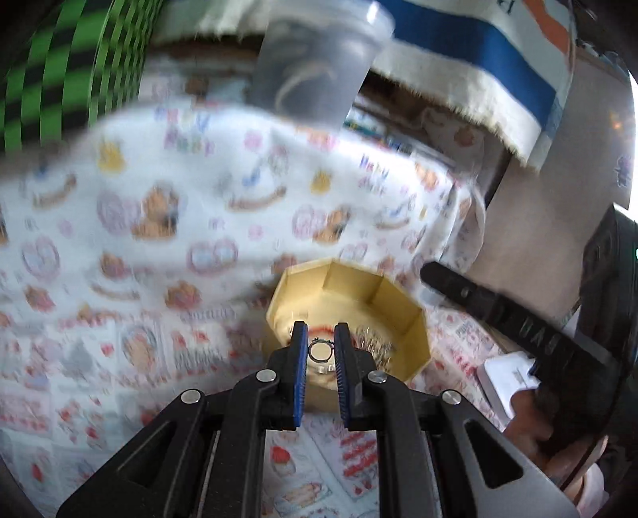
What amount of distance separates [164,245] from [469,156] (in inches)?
14.33

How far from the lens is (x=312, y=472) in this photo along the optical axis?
0.108 meters

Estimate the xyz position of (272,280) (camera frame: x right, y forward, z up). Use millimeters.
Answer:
(-38, 203, -12)

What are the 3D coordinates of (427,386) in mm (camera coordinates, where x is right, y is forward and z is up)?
(95, 177, -104)

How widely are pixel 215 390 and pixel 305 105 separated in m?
0.193

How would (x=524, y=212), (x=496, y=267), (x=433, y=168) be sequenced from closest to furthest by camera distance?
(x=433, y=168), (x=524, y=212), (x=496, y=267)

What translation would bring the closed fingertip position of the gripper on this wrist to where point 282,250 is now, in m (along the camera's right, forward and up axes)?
(-0.026, 0.055, 0.046)

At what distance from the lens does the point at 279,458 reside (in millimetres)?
111

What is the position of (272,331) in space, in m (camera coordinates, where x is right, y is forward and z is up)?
(-0.027, 0.144, -0.040)

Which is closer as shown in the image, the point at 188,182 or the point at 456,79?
the point at 188,182

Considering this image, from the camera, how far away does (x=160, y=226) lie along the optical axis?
0.121 m

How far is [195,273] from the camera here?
0.157m

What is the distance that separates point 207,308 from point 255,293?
0.043 metres

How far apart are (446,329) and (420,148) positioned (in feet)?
0.726

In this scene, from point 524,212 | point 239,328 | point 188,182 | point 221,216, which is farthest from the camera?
point 524,212

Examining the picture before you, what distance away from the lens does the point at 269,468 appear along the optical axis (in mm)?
104

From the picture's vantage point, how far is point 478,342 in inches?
10.71

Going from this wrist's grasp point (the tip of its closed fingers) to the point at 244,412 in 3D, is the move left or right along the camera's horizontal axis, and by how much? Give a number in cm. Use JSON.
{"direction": "left", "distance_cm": 1.9}

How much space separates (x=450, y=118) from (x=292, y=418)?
0.386m

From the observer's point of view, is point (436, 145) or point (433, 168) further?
point (436, 145)

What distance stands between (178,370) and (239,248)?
9.5 centimetres

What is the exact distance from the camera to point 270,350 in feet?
0.513

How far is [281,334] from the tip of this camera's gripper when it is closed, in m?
0.063

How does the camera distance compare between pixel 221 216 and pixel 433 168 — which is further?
pixel 433 168

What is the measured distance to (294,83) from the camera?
4.76 inches

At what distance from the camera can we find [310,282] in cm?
21.7

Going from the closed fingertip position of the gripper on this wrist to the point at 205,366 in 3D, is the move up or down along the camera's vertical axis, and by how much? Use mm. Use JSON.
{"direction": "down", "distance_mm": 34}
